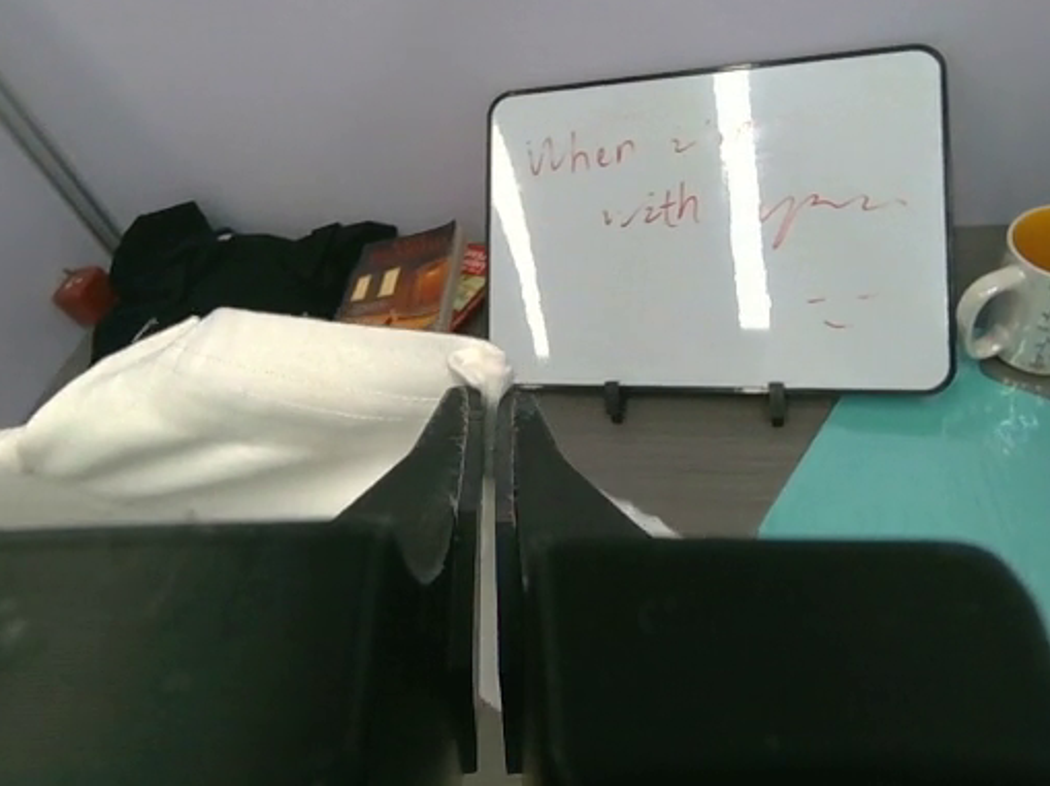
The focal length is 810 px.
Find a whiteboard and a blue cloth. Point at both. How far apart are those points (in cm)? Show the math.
Whiteboard: at (733, 225), depth ≈ 72.5 cm
Blue cloth: at (1030, 477), depth ≈ 62.1 cm
Difference in the image plane ≈ 28.9 cm
Depth difference = 72.5 − 62.1 = 10.4 cm
Distance = √(difference in the image plane² + depth difference²) = √(28.9² + 10.4²) = 30.7 cm
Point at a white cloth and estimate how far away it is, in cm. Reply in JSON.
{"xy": [238, 415], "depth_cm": 18.5}
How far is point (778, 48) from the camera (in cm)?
71.9
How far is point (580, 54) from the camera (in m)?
0.767
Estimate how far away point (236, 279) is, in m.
0.938
